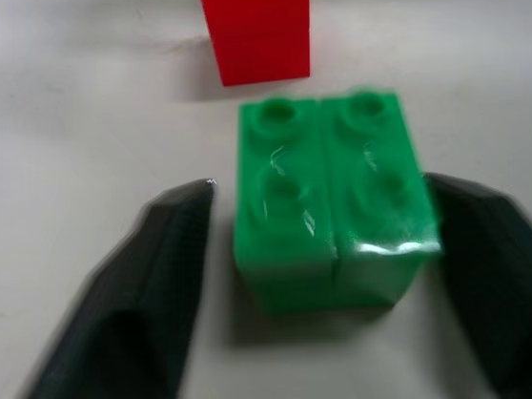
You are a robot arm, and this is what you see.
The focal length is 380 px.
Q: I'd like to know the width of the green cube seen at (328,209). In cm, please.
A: I'd say 3.7 centimeters.
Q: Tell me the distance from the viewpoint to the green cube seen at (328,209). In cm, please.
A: Looks like 6.9 centimeters.
